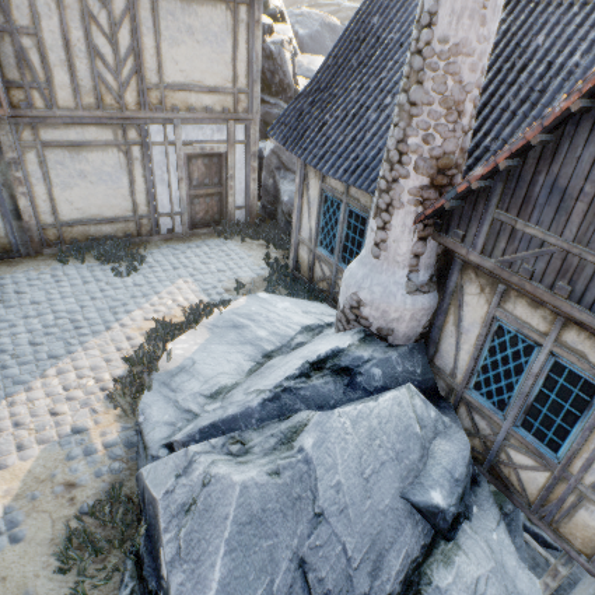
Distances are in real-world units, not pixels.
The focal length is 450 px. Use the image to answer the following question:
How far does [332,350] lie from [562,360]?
2.92 metres

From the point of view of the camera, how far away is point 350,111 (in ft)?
30.0

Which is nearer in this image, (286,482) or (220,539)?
(220,539)

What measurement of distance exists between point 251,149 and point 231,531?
1091 cm

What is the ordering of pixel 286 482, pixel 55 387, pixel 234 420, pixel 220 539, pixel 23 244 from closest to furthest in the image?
pixel 220 539 < pixel 286 482 < pixel 234 420 < pixel 55 387 < pixel 23 244

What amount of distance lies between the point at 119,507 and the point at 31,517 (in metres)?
1.10

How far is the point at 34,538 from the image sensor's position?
17.2 feet

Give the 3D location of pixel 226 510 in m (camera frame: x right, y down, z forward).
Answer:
(-0.69, 2.08, 4.18)

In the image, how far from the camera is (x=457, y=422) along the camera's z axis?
249 inches

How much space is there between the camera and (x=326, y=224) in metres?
9.96

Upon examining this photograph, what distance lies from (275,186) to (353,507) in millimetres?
11443

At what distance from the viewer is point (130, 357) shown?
799 centimetres

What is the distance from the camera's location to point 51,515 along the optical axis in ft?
18.1

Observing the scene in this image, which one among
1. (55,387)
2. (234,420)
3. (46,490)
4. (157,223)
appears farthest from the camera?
(157,223)

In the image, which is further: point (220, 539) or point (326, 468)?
point (326, 468)

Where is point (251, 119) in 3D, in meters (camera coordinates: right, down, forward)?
(-1.14, -4.54, 12.59)

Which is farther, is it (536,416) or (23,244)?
(23,244)

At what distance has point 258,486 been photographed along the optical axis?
4343mm

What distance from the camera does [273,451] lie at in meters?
4.92

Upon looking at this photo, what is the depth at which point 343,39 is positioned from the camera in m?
10.2

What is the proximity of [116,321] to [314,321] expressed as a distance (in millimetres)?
3946

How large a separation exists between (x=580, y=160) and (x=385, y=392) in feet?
11.3

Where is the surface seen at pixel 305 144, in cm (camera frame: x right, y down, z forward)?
(22, -297, 945)
